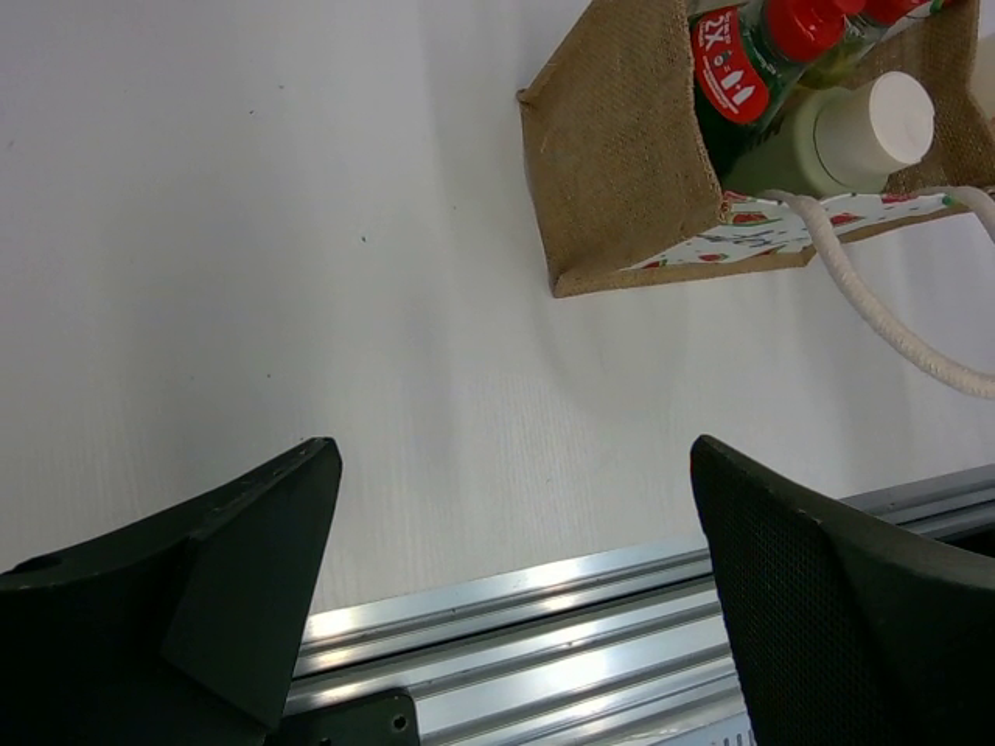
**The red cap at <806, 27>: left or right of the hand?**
Right, as far as I can tell.

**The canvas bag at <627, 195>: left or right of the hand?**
Right, as far as I can tell.

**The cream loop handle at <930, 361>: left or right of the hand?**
Right, as far as I can tell.

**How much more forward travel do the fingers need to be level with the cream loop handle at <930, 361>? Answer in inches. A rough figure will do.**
Estimated 3 in.

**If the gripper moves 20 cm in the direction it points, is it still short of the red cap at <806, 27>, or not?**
no

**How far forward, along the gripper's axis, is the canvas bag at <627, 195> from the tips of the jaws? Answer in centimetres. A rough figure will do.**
It's 19 cm.

